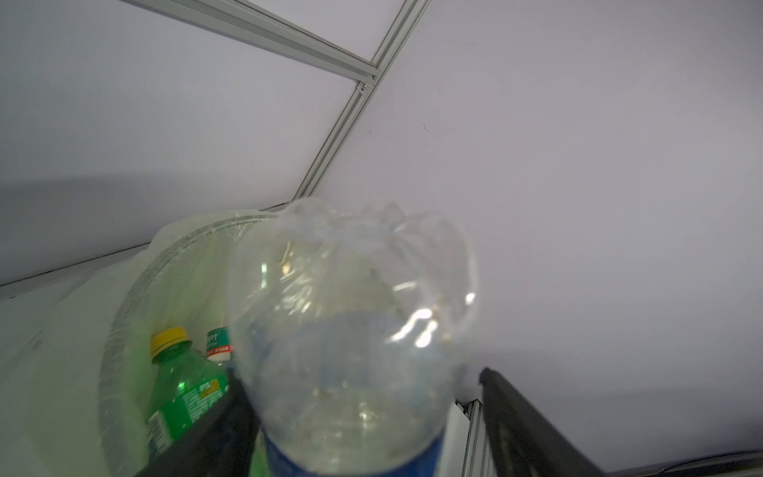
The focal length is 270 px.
Input: How far is the fingertip position from the green plastic bottle near [184, 404] (millimeters)? Roughly is fine. Reply in plain English.
Output: The distance separating the green plastic bottle near [184, 404] from the fingertips is 243 millimetres.
